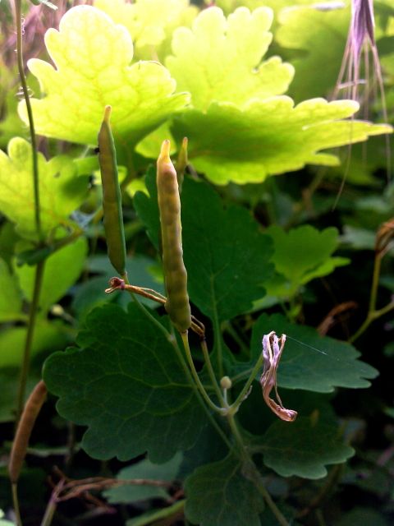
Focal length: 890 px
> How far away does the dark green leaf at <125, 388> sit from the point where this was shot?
0.211 meters
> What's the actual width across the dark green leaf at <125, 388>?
0.036 meters
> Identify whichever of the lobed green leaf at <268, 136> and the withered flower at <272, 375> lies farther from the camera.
The lobed green leaf
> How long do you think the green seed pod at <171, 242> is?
0.037 meters
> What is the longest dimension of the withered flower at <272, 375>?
0.017 meters
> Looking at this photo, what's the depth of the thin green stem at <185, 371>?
0.205 meters
